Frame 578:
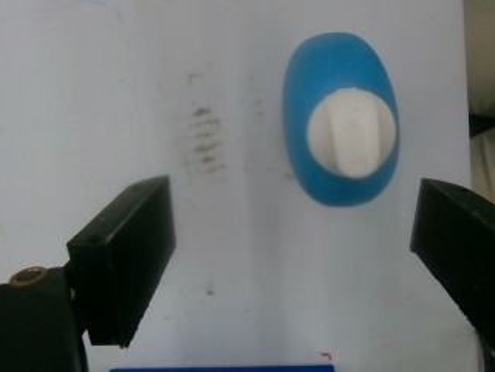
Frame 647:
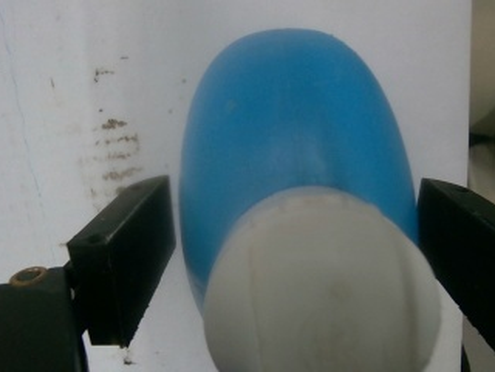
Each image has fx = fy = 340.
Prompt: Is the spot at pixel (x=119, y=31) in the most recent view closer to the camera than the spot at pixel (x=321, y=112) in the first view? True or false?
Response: false

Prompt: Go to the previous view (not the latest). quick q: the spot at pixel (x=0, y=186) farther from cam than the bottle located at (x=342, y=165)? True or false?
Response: true

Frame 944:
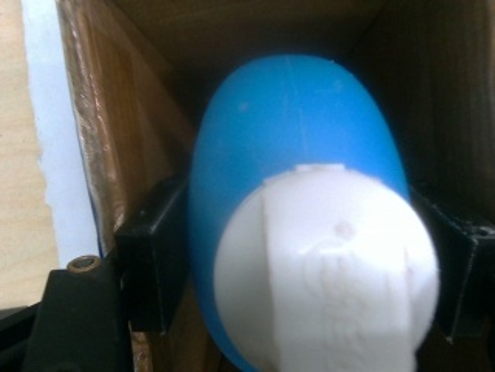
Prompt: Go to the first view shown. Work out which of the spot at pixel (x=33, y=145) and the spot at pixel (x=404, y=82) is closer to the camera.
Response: the spot at pixel (x=404, y=82)

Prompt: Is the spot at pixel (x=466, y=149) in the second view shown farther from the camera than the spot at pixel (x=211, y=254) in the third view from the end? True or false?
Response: false

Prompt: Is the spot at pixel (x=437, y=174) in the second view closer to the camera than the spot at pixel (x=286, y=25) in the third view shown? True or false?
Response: false

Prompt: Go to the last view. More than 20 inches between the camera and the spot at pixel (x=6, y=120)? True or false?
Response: false

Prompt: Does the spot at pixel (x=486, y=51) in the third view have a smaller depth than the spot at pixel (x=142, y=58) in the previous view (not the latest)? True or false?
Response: true

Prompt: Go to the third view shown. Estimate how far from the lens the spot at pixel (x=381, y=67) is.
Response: 4.9 inches

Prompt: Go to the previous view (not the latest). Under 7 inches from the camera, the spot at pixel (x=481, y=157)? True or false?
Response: false

